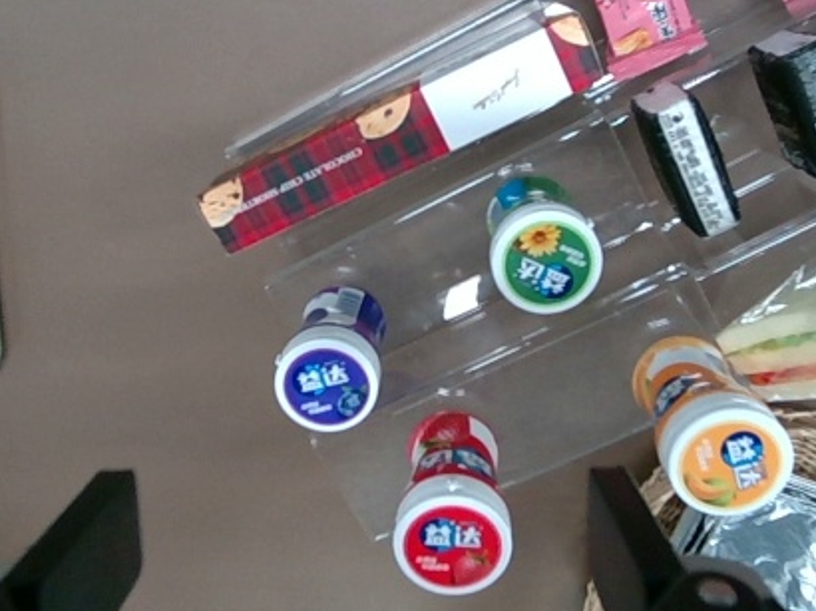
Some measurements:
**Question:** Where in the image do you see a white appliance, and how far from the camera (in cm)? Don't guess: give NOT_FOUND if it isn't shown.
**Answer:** NOT_FOUND

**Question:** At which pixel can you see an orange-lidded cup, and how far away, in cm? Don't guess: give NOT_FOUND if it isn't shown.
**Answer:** [713, 440], 33.3 cm

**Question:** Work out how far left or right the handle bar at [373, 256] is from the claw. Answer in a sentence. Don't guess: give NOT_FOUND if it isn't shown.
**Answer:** NOT_FOUND

